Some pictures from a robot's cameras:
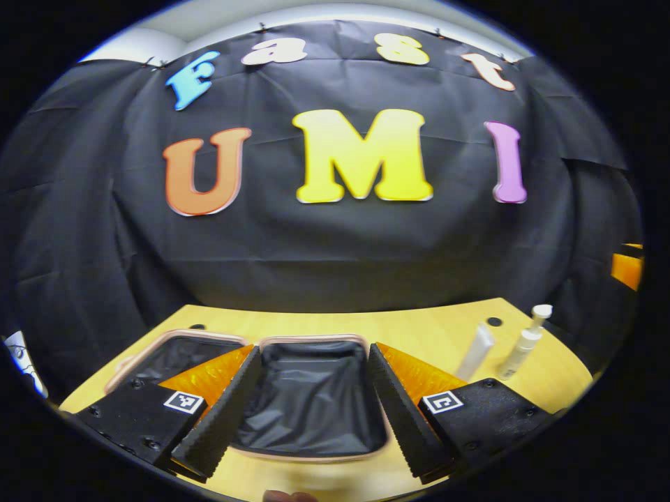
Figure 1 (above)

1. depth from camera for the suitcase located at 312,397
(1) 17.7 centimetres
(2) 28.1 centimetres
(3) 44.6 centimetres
2
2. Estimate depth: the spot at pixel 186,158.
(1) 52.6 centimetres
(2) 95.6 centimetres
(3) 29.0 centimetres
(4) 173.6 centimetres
1
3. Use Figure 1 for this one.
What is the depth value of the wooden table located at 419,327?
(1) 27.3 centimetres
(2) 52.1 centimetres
2
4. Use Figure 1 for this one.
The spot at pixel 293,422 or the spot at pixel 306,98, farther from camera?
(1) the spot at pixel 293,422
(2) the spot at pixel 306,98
2
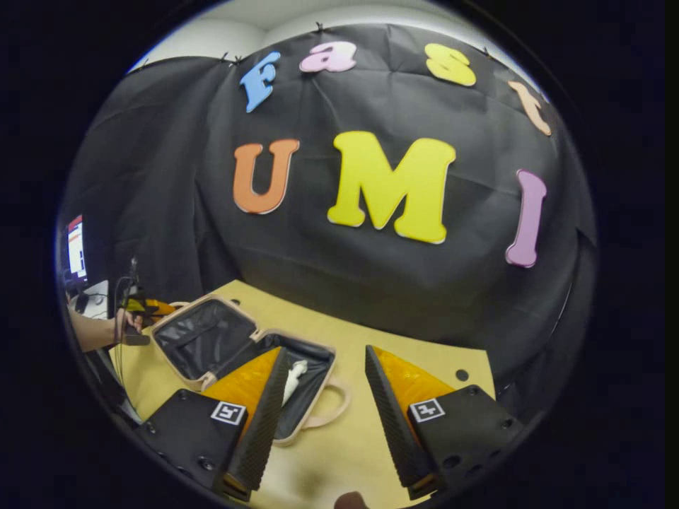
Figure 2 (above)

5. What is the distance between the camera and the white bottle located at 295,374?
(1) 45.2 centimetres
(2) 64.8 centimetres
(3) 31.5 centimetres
1
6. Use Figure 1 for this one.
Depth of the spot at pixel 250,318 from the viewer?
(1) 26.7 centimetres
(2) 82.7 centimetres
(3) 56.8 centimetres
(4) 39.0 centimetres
3
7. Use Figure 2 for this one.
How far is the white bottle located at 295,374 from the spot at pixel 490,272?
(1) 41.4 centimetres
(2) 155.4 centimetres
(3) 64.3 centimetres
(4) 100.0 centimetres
3
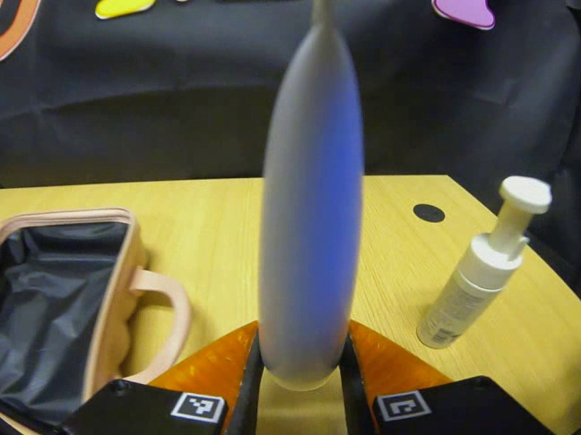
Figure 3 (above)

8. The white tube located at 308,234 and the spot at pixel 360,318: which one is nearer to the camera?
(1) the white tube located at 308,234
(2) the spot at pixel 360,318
1
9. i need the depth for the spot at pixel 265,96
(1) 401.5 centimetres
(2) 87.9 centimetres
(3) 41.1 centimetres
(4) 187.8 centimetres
3
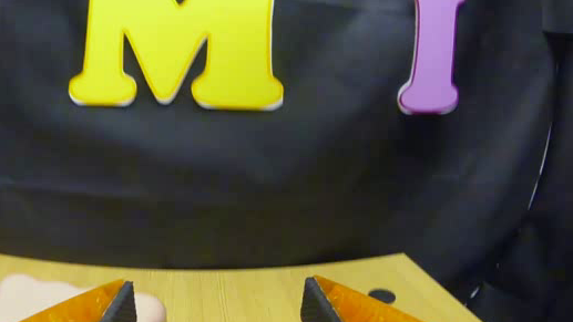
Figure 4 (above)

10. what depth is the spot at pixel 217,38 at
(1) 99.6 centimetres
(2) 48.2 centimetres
2
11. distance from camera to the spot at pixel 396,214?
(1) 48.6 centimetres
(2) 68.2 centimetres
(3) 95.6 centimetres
2
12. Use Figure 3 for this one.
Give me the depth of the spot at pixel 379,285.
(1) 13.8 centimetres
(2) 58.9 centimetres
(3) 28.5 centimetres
3
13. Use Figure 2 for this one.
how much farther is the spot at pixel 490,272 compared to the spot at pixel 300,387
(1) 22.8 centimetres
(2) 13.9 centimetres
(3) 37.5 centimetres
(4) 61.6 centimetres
2
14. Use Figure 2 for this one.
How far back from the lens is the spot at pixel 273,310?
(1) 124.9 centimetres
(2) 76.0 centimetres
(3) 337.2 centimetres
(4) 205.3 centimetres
2
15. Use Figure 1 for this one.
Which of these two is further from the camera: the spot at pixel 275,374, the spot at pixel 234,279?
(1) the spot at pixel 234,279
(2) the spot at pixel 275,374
1
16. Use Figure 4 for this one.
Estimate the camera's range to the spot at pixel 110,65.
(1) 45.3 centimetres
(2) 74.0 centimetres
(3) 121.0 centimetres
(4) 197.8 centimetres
1
